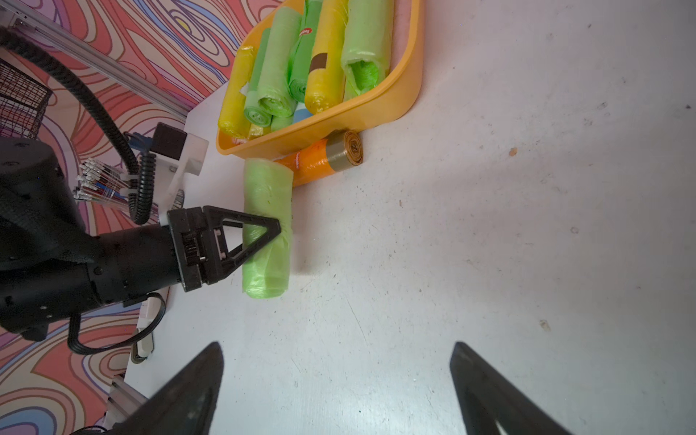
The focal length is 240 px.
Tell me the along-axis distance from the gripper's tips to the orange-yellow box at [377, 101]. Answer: 22.0 centimeters.
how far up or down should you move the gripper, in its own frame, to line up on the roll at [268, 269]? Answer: Down by 8.2 centimeters.
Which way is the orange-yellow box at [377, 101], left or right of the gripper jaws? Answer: Right.
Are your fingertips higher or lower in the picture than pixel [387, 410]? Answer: Higher.
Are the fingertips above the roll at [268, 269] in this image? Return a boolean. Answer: False.
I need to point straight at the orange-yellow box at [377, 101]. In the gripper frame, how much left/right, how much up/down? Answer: Right by 4.1 centimeters and up by 7.5 centimeters.
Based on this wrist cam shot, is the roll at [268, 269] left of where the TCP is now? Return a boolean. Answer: True
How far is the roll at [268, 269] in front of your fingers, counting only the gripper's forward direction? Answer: 15.6 centimeters.
